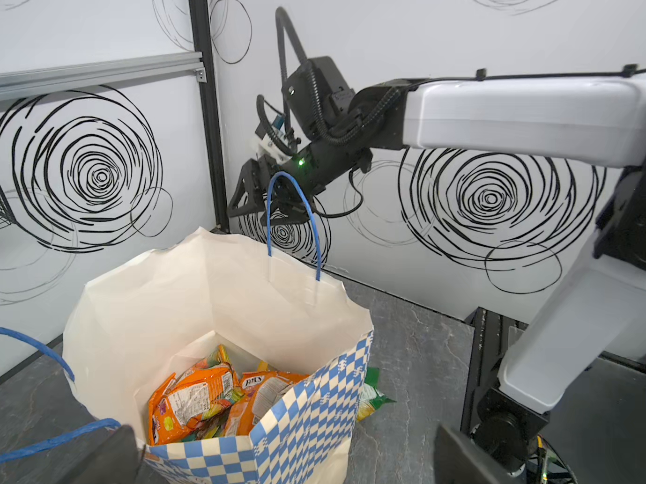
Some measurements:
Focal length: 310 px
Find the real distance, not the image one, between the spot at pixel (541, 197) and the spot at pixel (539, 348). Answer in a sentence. It's about 33.6 cm.
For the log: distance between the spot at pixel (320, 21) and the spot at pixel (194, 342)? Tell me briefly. Straight line: 59.9 cm.
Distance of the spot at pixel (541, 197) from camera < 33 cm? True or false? false
